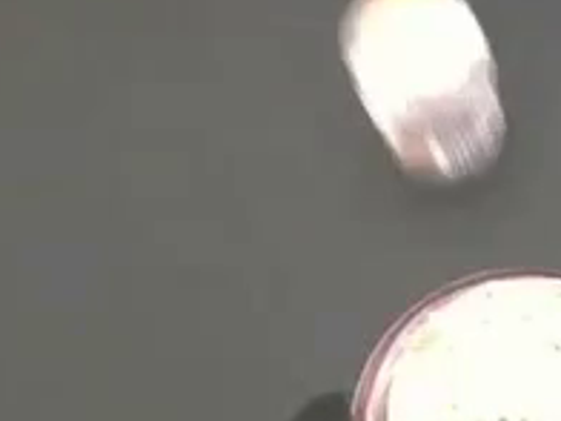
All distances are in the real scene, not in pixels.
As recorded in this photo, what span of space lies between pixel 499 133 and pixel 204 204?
104 millimetres

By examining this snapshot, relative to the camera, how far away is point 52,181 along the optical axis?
35.0 cm

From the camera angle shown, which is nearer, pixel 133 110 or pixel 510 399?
pixel 510 399

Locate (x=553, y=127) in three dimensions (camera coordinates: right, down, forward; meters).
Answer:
(0.090, -0.028, 0.297)

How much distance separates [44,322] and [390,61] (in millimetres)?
156

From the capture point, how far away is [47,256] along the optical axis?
342mm

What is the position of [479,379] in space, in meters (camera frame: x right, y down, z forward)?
(0.019, 0.016, 0.087)

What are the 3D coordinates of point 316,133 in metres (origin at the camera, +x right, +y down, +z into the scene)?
(0.013, -0.026, 0.323)

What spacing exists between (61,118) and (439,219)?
0.144 meters

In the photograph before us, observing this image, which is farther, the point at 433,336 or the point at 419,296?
the point at 419,296

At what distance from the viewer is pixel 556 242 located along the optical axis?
28.6 centimetres

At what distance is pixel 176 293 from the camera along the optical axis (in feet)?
1.056

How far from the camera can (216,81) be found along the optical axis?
0.341 metres

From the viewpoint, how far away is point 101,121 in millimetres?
351

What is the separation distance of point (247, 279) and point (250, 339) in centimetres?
2.0

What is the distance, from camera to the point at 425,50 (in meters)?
0.253

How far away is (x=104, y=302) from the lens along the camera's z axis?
0.329 m

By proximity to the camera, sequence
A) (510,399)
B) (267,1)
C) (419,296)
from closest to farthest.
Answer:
(510,399) < (419,296) < (267,1)

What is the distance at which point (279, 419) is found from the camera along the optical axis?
0.976 feet

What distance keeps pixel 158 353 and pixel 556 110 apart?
0.154m

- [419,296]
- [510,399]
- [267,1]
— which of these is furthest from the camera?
[267,1]

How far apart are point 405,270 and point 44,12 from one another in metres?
0.172
